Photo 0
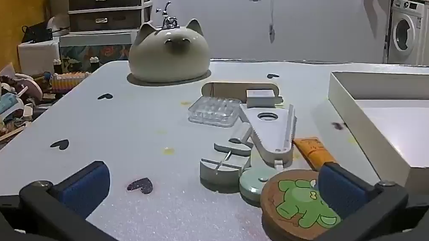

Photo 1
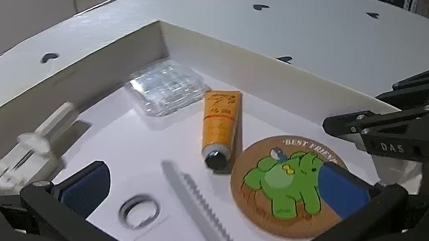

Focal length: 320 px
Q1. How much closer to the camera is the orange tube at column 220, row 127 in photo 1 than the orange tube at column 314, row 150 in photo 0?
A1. 10.7 cm

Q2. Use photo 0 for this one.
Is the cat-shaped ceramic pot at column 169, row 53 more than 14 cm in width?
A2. Nope

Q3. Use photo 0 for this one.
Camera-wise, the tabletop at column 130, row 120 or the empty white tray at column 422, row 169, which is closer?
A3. The empty white tray

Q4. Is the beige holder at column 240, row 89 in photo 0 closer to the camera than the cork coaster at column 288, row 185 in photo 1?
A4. Nope

